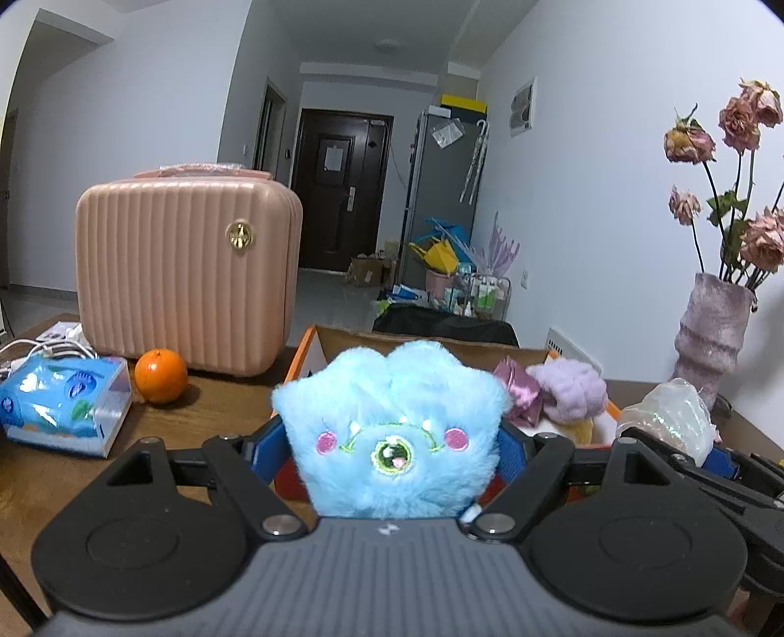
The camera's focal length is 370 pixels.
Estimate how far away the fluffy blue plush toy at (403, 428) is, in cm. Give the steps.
Real size ≈ 7.5 cm
Edges: (285, 430), (499, 428)
Size in pixels = √((499 − 285)² + (430 − 428)²) = 214 px
Depth = focal length × real size ÷ size in pixels = 370 × 7.5 ÷ 214 = 13.0 cm
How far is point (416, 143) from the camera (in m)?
2.680
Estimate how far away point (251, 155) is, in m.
2.847
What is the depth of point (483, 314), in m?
1.979
